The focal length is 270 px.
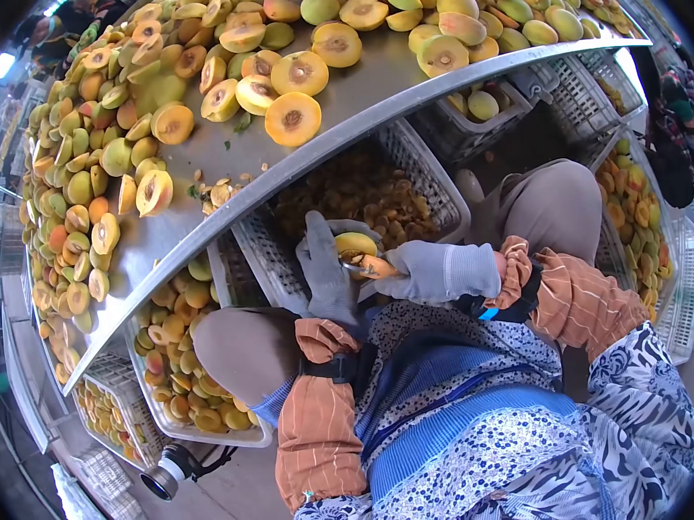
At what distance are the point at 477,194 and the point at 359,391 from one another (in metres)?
0.521

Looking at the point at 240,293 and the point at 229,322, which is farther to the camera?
the point at 240,293

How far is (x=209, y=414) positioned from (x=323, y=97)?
2.067 ft

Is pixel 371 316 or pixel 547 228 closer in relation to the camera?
pixel 547 228

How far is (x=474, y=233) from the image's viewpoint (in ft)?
1.807

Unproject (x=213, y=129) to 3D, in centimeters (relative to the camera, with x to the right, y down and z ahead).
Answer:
(-18.4, -18.4, 30.4)

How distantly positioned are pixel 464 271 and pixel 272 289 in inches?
12.11

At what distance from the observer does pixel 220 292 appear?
1.445 feet

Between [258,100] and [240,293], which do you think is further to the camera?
[240,293]

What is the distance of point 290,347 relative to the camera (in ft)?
1.037

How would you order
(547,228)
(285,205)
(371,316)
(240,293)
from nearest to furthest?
(547,228)
(371,316)
(240,293)
(285,205)

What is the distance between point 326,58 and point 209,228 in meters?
0.240

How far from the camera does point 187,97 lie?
0.300m

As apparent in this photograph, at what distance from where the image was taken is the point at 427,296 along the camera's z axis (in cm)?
25.2

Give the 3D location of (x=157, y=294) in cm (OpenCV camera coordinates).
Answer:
(-41.8, 7.4, 47.7)

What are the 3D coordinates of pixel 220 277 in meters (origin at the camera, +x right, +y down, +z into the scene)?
(-0.232, 0.031, 0.451)

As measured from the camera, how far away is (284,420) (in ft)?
0.824

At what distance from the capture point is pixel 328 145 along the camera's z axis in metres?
0.235

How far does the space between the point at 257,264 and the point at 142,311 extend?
33.6 cm

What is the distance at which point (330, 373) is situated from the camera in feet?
0.908

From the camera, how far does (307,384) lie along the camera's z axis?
0.269 m

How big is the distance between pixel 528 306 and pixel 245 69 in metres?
0.423

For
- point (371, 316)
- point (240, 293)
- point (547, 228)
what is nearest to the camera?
point (547, 228)
